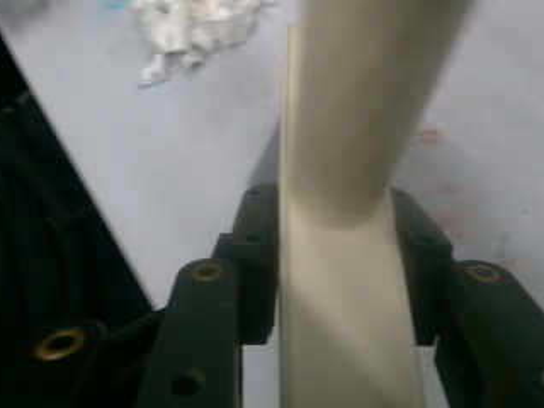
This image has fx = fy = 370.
[request] Depth to the surface at (510, 260), please. In centimetres, please. Round it.
[reply] 14
[request] Depth to the surface at (208, 300), please. In centimetres, please. Round it.
[reply] 7
[request] Depth to the surface at (317, 284), please. In centimetres, please. Round it.
[reply] 8
[request] Depth to the surface at (104, 92), please. In centimetres, please. Round it.
[reply] 25
[request] Depth to the surface at (294, 271), please. In centimetres, please. Round it.
[reply] 8
